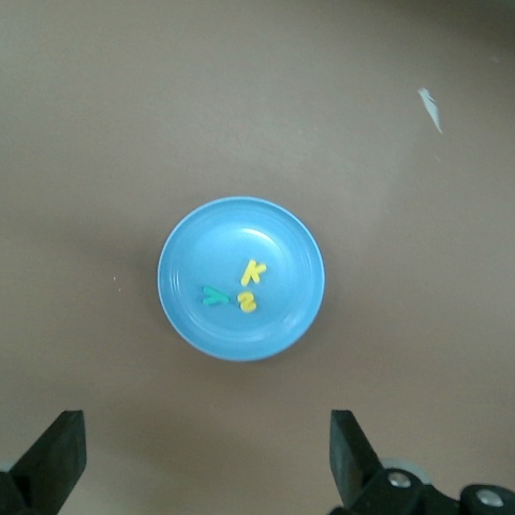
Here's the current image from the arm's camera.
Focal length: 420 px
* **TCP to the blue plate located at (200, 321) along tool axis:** 34.9 cm.
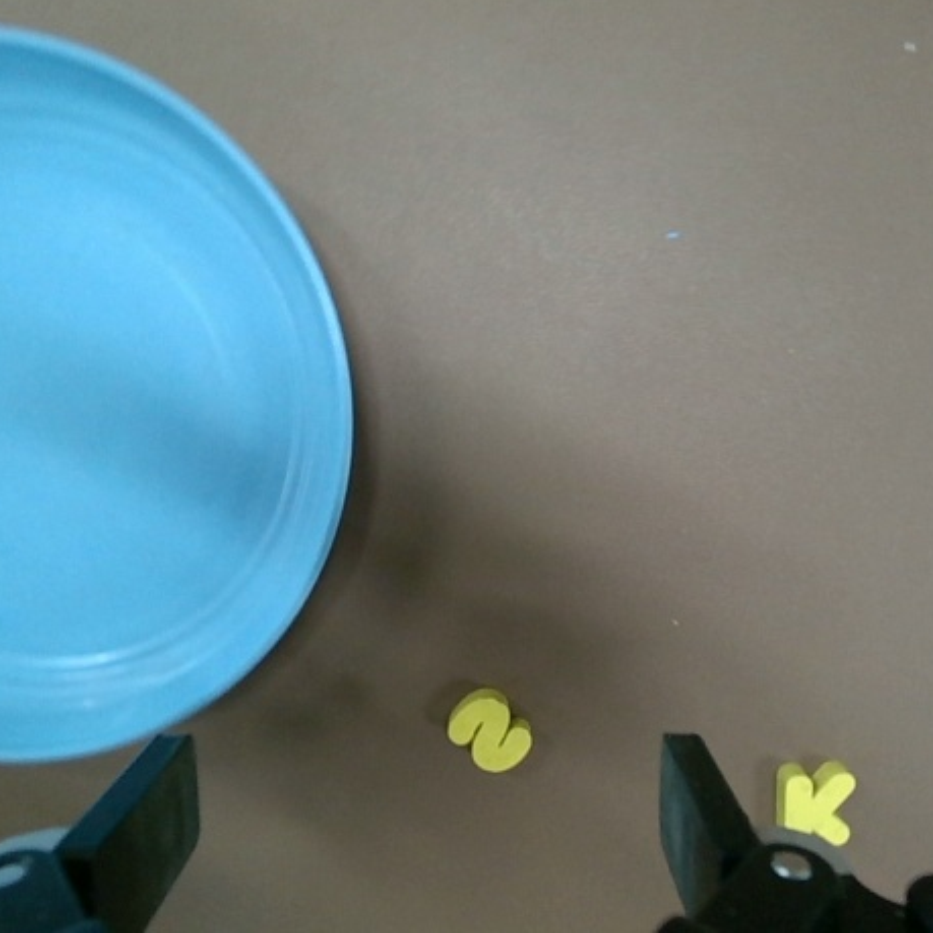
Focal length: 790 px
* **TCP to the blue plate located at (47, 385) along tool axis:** 7.3 cm.
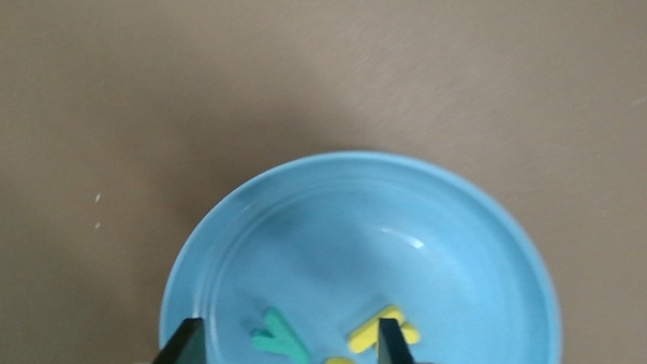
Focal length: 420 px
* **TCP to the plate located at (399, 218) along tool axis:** 5.3 cm.
